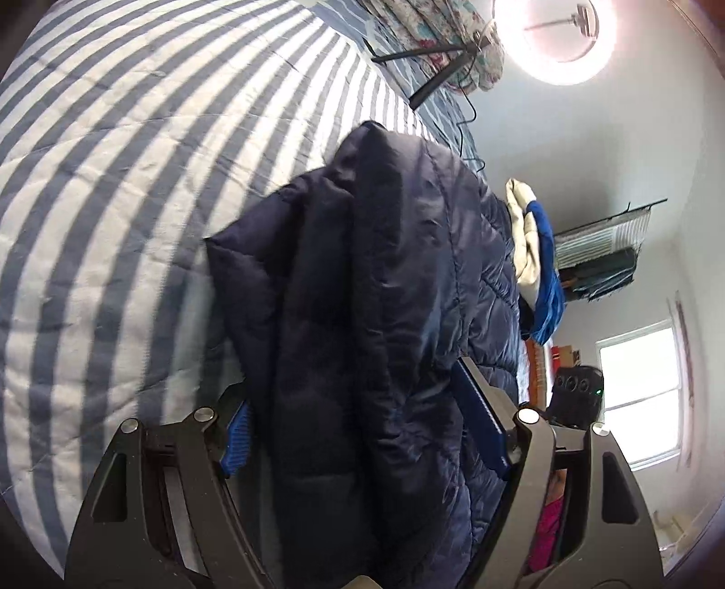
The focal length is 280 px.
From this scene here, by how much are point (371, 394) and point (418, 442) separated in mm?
31

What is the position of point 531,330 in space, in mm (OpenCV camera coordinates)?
(330, 87, 473)

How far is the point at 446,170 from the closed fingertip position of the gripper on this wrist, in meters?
0.116

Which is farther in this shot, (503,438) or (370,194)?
(370,194)

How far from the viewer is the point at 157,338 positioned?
0.077 metres

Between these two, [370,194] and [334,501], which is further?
[370,194]

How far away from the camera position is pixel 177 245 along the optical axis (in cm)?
9.0

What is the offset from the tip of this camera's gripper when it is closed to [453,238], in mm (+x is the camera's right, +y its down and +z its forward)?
(47, -59, 8)

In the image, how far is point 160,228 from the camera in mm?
85

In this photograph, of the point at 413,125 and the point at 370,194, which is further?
the point at 413,125

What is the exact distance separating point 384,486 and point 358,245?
0.098 m

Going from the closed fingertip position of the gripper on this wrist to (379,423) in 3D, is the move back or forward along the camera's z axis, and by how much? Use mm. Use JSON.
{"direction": "back", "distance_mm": 35}

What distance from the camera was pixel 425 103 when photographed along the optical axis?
1.727 feet

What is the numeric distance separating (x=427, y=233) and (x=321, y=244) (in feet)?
0.152

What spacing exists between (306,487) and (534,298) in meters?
0.482

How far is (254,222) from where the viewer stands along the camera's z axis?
0.108 metres

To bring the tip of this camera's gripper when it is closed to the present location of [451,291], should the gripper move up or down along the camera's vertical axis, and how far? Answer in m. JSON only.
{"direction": "up", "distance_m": 0.032}

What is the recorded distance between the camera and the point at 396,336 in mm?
105

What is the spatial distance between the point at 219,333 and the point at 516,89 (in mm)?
1646

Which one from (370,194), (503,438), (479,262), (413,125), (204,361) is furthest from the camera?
(413,125)

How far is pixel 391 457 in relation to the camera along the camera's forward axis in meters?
0.093

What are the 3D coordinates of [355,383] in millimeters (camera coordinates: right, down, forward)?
(-3, 38, 104)

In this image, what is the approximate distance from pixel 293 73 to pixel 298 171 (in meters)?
0.106

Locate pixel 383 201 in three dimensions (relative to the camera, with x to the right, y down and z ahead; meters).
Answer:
(0.008, -0.035, 0.112)

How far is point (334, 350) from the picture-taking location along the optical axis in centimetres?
10.7

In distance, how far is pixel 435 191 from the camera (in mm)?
132

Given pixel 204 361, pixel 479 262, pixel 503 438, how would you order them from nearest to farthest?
pixel 503 438 → pixel 204 361 → pixel 479 262
